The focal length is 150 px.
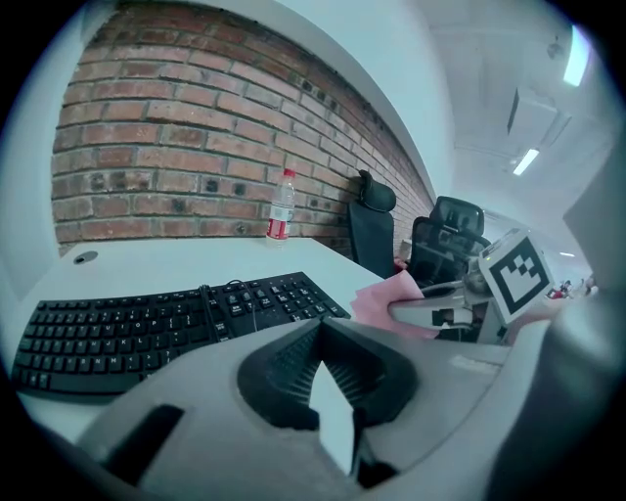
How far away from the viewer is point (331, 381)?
0.123 m

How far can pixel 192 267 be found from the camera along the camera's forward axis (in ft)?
0.777

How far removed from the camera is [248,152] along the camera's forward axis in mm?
359

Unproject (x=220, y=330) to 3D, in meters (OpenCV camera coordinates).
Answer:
(-0.097, 0.083, 0.123)

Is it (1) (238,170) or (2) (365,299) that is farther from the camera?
(1) (238,170)

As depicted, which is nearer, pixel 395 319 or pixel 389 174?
pixel 395 319

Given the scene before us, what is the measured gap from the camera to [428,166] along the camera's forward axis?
38.76 inches

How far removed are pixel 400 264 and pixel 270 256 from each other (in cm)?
138.9

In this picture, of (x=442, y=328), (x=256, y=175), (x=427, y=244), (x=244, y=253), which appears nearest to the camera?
(x=442, y=328)

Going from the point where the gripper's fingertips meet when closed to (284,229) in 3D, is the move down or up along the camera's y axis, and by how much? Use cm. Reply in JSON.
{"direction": "up", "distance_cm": 10.7}

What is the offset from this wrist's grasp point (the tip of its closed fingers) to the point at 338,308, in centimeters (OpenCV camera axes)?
(2.5, 3.5, 9.7)

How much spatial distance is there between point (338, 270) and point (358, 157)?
58.6cm

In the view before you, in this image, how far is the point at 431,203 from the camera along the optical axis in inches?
79.14

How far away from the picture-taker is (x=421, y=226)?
849mm

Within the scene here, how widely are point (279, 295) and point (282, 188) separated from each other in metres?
0.287

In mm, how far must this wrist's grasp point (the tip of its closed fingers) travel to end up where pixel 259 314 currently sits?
94

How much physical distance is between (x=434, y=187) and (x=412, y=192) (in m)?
0.414

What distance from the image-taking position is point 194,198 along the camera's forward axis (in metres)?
0.315

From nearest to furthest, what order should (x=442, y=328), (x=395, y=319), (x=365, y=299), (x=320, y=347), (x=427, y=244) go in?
(x=320, y=347), (x=442, y=328), (x=395, y=319), (x=365, y=299), (x=427, y=244)

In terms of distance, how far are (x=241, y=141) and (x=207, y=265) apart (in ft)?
1.127

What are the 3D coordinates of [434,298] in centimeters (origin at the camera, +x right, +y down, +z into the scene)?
(14.1, 6.0, 14.4)

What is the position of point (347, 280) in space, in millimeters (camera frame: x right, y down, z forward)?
(75, 77, 346)

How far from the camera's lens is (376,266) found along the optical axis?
0.655 metres

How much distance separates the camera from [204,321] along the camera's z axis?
0.407 ft

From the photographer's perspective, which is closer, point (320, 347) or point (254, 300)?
point (320, 347)

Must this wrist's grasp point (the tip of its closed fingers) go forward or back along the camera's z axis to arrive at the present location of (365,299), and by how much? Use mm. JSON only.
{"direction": "forward", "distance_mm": 102}

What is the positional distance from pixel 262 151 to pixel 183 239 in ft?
1.121
